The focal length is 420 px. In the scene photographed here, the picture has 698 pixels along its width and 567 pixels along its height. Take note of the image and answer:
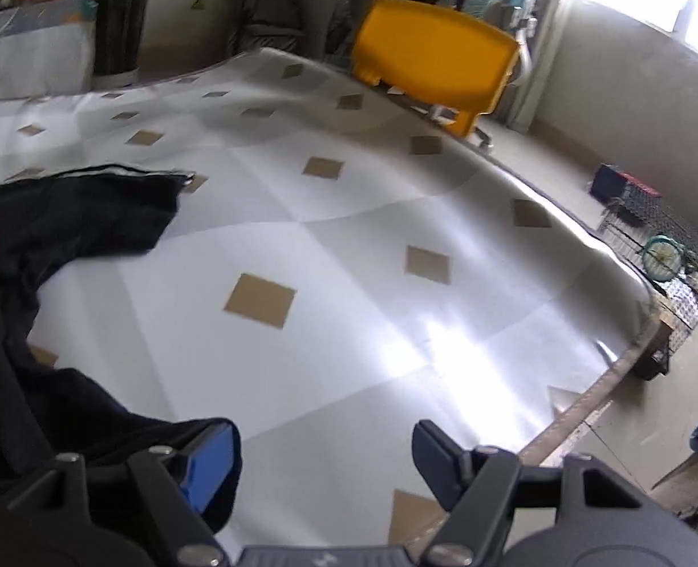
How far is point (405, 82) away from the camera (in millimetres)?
675

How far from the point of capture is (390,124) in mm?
619

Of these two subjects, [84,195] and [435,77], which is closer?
[84,195]

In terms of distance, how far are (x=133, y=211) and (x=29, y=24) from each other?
1457 millimetres

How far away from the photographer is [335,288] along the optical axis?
12.75 inches

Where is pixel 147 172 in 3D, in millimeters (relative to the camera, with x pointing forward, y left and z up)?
(383, 199, 116)

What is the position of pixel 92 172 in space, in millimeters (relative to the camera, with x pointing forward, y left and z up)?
(370, 260, 121)

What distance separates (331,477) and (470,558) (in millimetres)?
165

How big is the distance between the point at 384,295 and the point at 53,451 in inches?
10.01

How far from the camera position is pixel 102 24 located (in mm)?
1201

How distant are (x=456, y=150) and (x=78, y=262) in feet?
1.571

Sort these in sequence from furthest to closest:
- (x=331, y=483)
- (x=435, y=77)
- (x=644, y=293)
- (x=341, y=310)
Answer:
(x=435, y=77) > (x=644, y=293) > (x=341, y=310) > (x=331, y=483)

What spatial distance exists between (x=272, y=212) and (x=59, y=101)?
664 mm

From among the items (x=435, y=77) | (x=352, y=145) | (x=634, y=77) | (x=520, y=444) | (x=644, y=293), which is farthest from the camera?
(x=634, y=77)

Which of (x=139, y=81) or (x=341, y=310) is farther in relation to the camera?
(x=139, y=81)

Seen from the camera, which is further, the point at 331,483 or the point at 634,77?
the point at 634,77

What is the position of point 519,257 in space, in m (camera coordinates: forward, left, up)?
(0.418, -0.178, 0.030)

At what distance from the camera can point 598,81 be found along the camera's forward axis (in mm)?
1858

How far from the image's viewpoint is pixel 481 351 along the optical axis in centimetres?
31.1

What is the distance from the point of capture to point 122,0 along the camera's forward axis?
119.4 centimetres

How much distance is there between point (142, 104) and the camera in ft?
2.271

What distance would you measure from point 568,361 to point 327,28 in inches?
75.75

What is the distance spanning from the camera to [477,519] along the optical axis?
63 mm
